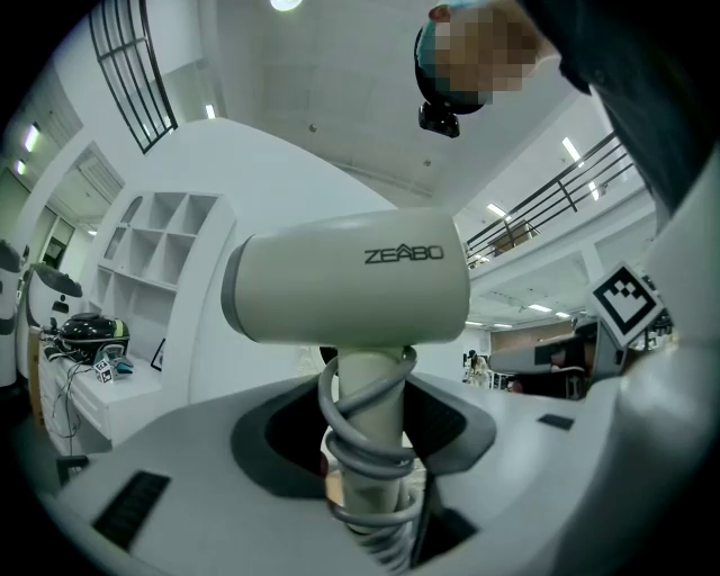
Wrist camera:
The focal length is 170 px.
Prompt: Which is further into the scene, the point at [228, 342] or the point at [344, 362]?
Response: The point at [228, 342] is further away.

Prompt: Which is further into the scene, the point at [325, 293] or the point at [216, 225]?
Response: The point at [216, 225] is further away.

Prompt: Which is further into the scene, the point at [370, 203] or the point at [332, 273]?
Response: The point at [370, 203] is further away.

Prompt: Estimate how far from the lens the point at [304, 336] is.
Response: Close to 8.9 cm.

Prompt: How far apart, point to point, are the point at [228, 342] and the point at [344, 362]?
Response: ~108.2 cm

Prompt: From the point at [325, 293], how far is the point at [216, 225]?
Response: About 120.8 cm.

